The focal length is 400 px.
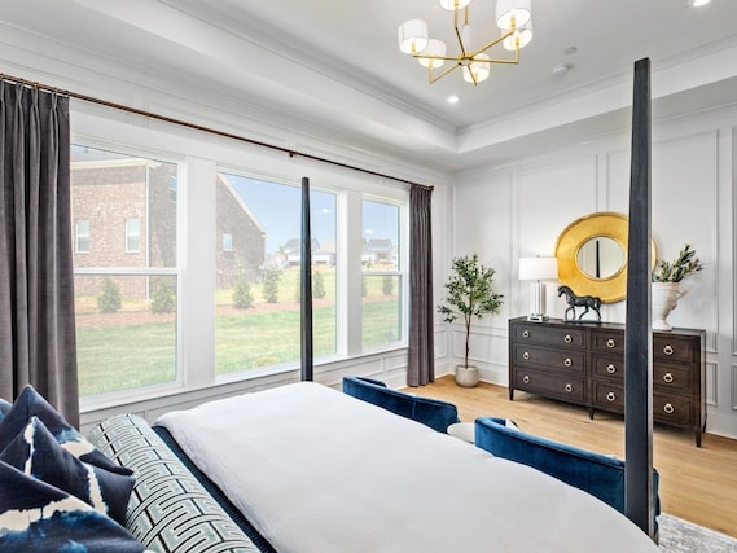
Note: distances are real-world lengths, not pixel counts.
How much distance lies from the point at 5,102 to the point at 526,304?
4.67m

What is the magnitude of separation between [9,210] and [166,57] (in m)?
1.30

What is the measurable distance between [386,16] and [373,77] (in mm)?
790

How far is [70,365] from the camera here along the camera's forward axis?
237 centimetres

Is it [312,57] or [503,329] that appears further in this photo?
[503,329]

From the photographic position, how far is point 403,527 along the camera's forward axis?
1.06 metres

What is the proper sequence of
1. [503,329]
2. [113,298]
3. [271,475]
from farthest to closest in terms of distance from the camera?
[503,329]
[113,298]
[271,475]

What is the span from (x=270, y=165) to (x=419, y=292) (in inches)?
87.2

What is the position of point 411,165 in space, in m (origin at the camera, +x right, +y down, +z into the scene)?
(0.51, -1.33, 4.74)

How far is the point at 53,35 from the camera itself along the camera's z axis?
7.72ft

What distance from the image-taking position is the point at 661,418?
3.23 meters

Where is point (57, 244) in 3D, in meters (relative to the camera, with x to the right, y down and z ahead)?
(-1.82, -0.19, 2.35)

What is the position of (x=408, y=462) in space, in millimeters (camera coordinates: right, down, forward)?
(143, 660, 1406)

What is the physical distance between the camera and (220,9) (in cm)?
251

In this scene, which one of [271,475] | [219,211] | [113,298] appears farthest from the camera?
[219,211]

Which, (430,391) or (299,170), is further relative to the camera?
(430,391)

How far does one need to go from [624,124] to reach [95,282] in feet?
15.0

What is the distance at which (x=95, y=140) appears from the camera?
256cm

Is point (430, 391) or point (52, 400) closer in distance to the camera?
point (52, 400)

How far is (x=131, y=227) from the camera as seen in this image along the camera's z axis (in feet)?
9.25

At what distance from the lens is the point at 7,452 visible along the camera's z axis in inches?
32.5

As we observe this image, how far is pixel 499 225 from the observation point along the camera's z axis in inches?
190

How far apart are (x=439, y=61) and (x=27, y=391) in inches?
95.7
